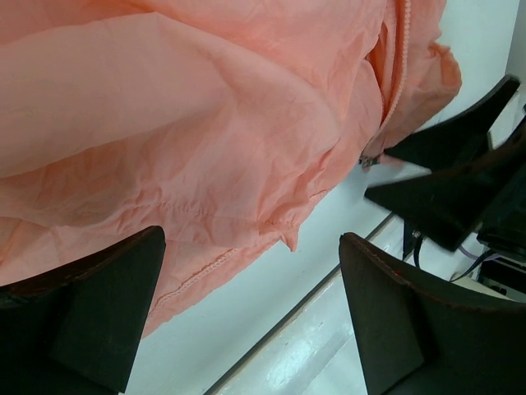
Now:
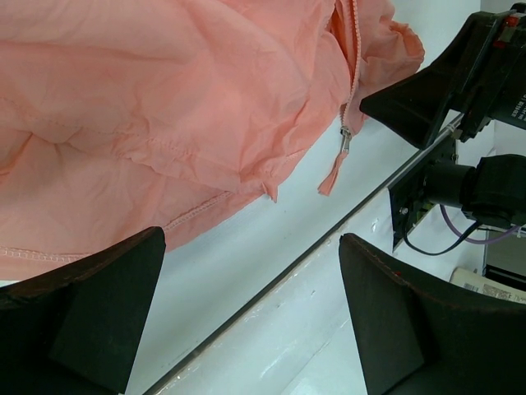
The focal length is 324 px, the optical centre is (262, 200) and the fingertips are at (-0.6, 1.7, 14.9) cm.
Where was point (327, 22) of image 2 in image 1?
[367, 53]
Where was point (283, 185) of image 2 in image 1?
[302, 227]
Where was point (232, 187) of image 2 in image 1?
[249, 242]
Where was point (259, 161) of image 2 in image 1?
[280, 208]
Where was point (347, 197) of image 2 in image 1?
[363, 225]
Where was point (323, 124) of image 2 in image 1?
[350, 162]
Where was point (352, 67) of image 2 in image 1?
[387, 98]
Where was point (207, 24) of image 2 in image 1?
[236, 77]
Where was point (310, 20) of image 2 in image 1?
[348, 53]
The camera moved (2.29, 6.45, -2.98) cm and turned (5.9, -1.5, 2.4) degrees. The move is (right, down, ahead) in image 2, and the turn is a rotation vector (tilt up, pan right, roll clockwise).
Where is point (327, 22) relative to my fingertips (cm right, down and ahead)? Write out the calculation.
In image 1: (367, 53)
Lens distortion: small
Without the rotation = (367, 53) rotated by (-5.9, 1.5, -2.4) degrees = (367, 86)
Parallax in y = 86 - 22 = 64 px
Pixels from centre = 86 - 200 = -114 px
Depth = (focal length × move down - pixels from centre × move ahead) / parallax = (324 × 6.45 - (-114) × (-2.98)) / 64 = (2089.8 - 339.72) / 64 = 1750.08 / 64 = 27.3 cm
Right of the camera = (x - centre x) × depth / focal length = (327 - 262) × 27.3 / 324 = 5.5 cm
Down from the camera = (y - centre y) × depth / focal length = (22 - 200) × 27.3 / 324 = -15.0 cm
From the fingertips = (right, down, depth) - fingertips = (5.5, -15.0, 27.3) - (-0.6, 1.7, 14.9) = (6.1, -16.7, 12.4) cm
Between the fingers? no
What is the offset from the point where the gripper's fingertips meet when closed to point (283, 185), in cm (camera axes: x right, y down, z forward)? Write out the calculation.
In image 1: (302, 227)
Lens distortion: small
Without the rotation = (302, 227) rotated by (-5.9, 1.5, -2.4) degrees = (313, 259)
Parallax in y = 259 - 185 = 74 px
Pixels from centre = 259 - 200 = 59 px
Depth = (focal length × move down - pixels from centre × move ahead) / parallax = (324 × 6.45 - 59 × (-2.98)) / 74 = (2089.8 - (-175.82)) / 74 = 2265.62 / 74 = 30.6 cm
Right of the camera = (x - centre x) × depth / focal length = (283 - 262) × 30.6 / 324 = 2.0 cm
Down from the camera = (y - centre y) × depth / focal length = (185 - 200) × 30.6 / 324 = -1.4 cm
From the fingertips = (right, down, depth) - fingertips = (2.0, -1.4, 30.6) - (-0.6, 1.7, 14.9) = (2.6, -3.1, 15.7) cm
Between the fingers? no
